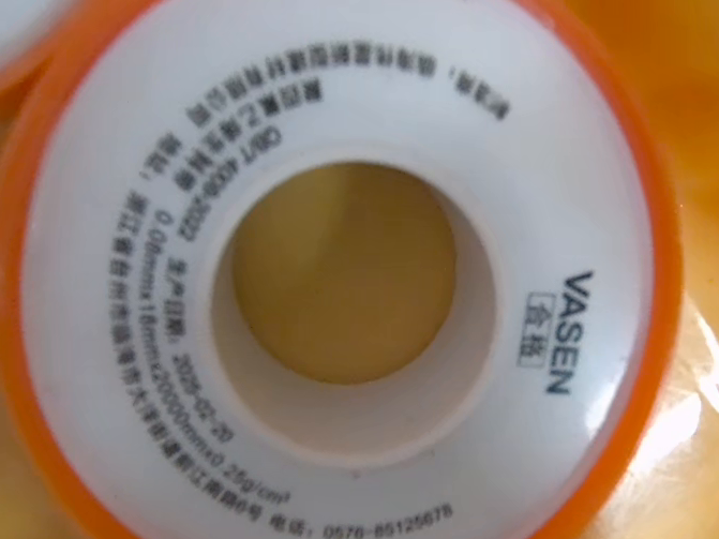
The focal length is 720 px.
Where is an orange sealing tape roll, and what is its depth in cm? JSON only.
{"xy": [328, 511], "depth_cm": 7.9}
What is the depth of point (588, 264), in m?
0.07
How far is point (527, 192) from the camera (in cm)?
7.2
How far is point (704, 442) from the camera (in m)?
0.11
